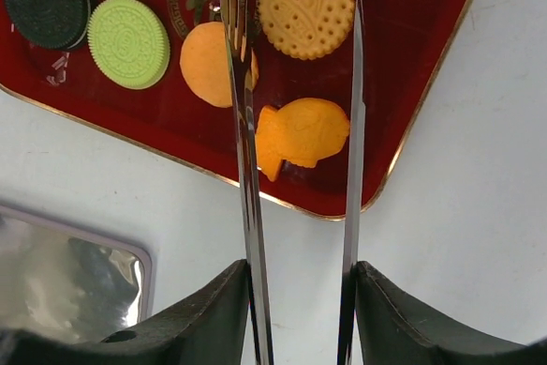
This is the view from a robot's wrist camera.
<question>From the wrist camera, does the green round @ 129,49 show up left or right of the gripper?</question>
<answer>I'm going with left.</answer>
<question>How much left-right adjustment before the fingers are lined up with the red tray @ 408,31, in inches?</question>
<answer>Best guess: 2.1 inches to the right.</answer>
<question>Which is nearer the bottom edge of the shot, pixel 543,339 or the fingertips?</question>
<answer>Pixel 543,339 is closer to the bottom edge than the fingertips.</answer>
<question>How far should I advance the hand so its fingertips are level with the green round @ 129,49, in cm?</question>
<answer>About 11.5 centimeters along the axis.</answer>
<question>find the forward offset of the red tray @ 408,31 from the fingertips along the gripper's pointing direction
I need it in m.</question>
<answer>I'd say 0.112 meters.</answer>
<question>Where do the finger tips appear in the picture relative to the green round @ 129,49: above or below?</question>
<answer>The finger tips appear below the green round @ 129,49 in the picture.</answer>
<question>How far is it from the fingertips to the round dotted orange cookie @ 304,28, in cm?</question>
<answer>It measures 11.9 centimeters.</answer>
